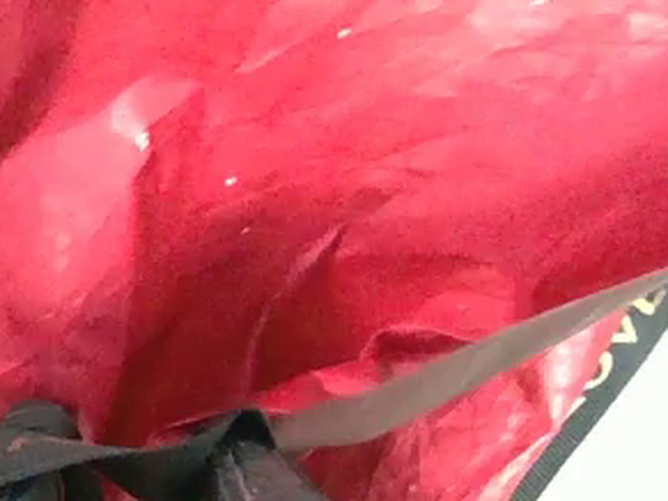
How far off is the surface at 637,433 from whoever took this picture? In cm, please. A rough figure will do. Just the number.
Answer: 22
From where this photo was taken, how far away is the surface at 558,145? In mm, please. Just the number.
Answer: 170
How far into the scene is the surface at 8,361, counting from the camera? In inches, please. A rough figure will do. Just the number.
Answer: 6
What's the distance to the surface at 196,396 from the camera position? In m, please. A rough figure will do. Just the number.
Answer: 0.16
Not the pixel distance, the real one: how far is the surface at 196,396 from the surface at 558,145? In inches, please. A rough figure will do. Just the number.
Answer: 3
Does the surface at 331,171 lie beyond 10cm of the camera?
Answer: yep
